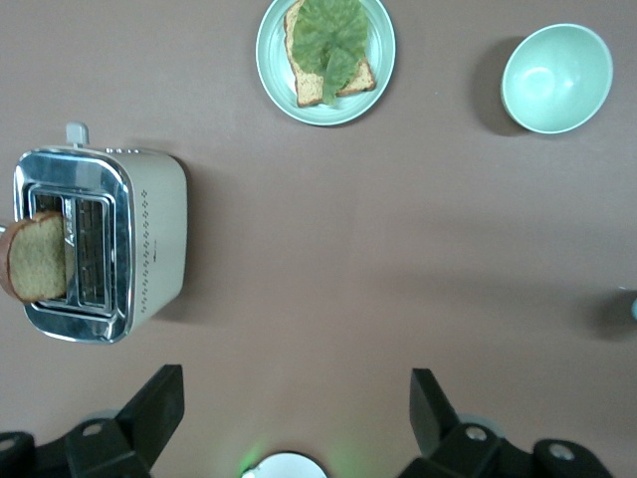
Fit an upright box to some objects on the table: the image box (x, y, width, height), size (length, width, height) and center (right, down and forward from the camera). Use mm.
- white silver toaster: [14, 122, 173, 222], [272, 155, 177], [-289, -16, 563] mm
- mint green bowl: [502, 24, 111, 109], [133, 122, 51], [321, -215, 528] mm

